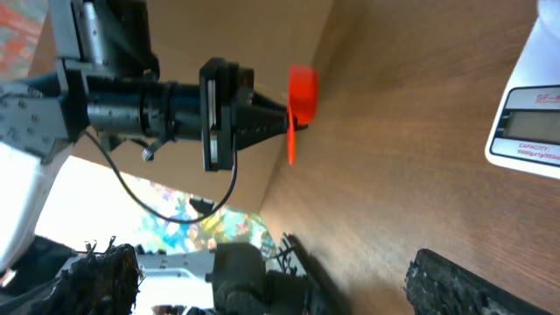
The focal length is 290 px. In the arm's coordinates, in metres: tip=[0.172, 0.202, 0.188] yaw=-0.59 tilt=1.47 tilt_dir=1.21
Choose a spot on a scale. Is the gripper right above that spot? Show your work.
Scale: at (523, 139)
Where the gripper would land: right of the picture
Error right in the picture ≈ 0.041 m (as if seen from straight overhead; perspective puts the point's pixel left of the landing spot)
Error up in the picture ≈ 0.124 m
Picture right, in the arm's axes = (cos(yaw), sin(yaw)) = (cos(-0.59), sin(-0.59)) = (0.831, -0.556)
Picture up, in the arm's axes = (-sin(yaw), cos(yaw)) = (0.556, 0.831)
Move = error right × picture right + error up × picture up = 0.041 × (0.831, -0.556) + 0.124 × (0.556, 0.831) = (0.103, 0.080) m
Goal = tip + move = (0.172, 0.202) + (0.103, 0.080) = (0.275, 0.282) m
Length of the move = √(0.103² + 0.080²) = 0.130 m
Lined up (within 0.02 m)? 0.130 ≥ 0.02, so no
